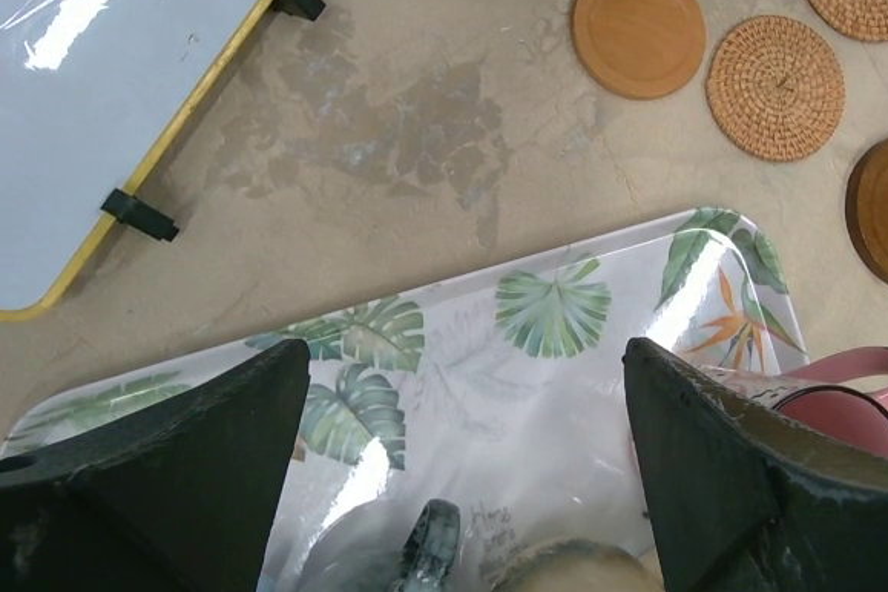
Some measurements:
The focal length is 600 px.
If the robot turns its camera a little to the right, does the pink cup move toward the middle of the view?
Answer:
Yes
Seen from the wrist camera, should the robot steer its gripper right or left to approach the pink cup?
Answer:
Right
